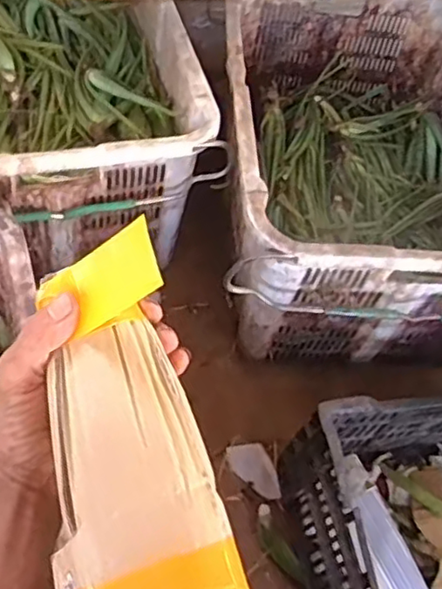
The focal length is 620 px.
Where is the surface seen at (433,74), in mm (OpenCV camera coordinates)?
(442, -459, 1248)

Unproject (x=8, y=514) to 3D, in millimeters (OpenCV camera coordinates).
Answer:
(-117, 118, 356)

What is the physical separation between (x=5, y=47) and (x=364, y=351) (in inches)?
30.08

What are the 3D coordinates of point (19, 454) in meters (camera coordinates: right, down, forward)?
(-0.113, 0.088, 0.359)

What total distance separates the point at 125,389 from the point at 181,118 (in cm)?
69.7

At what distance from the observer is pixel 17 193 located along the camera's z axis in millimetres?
814

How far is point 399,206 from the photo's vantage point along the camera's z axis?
110.0 cm

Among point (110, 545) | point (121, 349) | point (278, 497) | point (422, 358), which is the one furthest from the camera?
point (422, 358)

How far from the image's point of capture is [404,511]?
0.898 meters

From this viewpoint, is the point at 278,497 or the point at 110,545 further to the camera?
the point at 278,497

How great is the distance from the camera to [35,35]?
1.049m

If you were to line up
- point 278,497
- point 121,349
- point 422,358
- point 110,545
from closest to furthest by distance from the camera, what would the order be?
point 110,545
point 121,349
point 278,497
point 422,358

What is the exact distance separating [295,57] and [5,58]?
23.24 inches

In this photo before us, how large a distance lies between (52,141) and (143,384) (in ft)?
2.248

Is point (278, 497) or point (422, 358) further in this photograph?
point (422, 358)

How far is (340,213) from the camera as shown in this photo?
42.51 inches

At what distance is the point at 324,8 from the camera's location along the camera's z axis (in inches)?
45.84

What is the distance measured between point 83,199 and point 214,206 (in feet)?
1.059

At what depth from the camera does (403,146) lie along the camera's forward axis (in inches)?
46.01

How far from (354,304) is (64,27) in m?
0.721

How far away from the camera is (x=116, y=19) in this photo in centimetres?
109.9

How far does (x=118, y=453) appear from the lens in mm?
330
